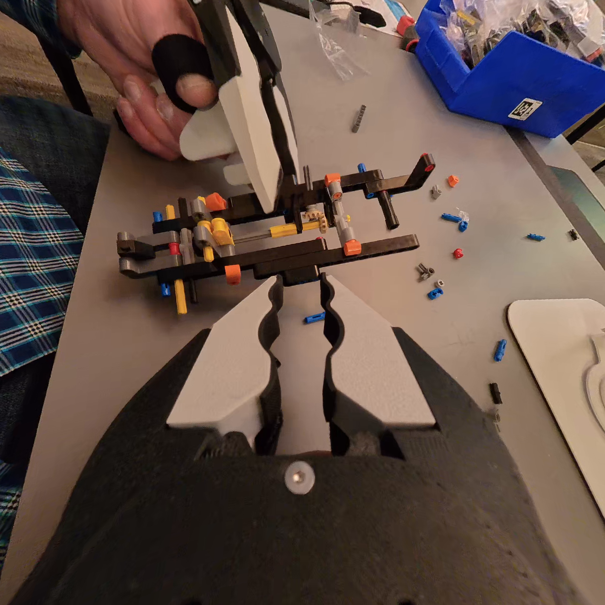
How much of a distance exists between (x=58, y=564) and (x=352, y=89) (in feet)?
1.605

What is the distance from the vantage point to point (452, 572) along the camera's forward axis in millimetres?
39

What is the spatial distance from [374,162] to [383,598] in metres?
0.347

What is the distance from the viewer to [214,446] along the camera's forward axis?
0.203ft

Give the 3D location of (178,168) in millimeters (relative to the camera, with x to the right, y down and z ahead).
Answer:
(-107, -116, 220)

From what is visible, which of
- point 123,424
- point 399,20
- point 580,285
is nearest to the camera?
point 123,424

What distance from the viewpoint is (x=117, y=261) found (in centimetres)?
17.2

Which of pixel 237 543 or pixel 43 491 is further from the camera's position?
pixel 43 491

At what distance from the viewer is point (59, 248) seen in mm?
188

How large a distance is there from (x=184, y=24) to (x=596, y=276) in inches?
19.63

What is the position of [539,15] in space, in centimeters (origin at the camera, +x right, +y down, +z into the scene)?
(31.7, -38.2, 33.8)

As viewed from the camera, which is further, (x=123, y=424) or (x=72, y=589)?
(x=123, y=424)

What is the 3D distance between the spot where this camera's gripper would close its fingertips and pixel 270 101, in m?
0.126

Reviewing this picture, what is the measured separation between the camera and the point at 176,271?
0.487 feet

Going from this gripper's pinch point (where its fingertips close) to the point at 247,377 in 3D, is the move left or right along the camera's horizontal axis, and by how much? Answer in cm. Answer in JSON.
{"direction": "left", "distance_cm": 1.7}

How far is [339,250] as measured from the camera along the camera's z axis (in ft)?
0.501

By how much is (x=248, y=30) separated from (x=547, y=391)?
13.81 inches

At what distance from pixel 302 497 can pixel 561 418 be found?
27.8 centimetres

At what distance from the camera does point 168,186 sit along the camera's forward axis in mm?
209

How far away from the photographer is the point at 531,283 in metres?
0.285

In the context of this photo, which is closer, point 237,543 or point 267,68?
point 237,543

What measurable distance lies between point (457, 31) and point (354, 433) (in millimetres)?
641

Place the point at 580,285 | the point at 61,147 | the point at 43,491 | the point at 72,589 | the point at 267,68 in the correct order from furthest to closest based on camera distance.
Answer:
1. the point at 580,285
2. the point at 61,147
3. the point at 267,68
4. the point at 43,491
5. the point at 72,589

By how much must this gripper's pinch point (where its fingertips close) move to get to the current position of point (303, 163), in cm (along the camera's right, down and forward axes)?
(0.0, -13.1, 11.5)

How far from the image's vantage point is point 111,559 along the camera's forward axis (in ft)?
0.130

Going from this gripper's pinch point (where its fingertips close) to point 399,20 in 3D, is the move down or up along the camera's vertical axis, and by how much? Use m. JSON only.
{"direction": "up", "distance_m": 0.600}

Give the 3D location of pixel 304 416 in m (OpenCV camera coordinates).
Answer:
(0.002, 0.073, 0.163)
